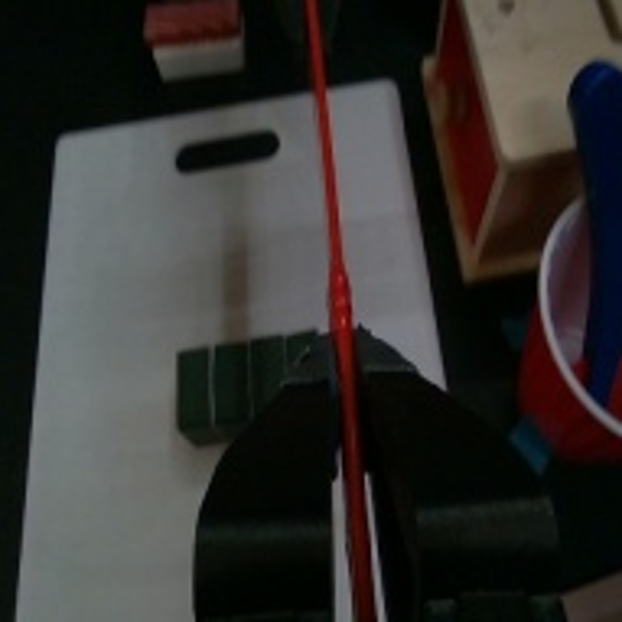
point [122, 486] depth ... 31.0 cm
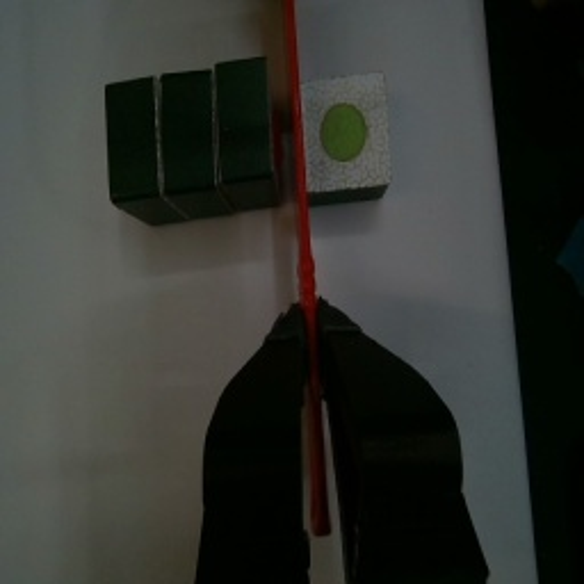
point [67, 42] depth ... 17.1 cm
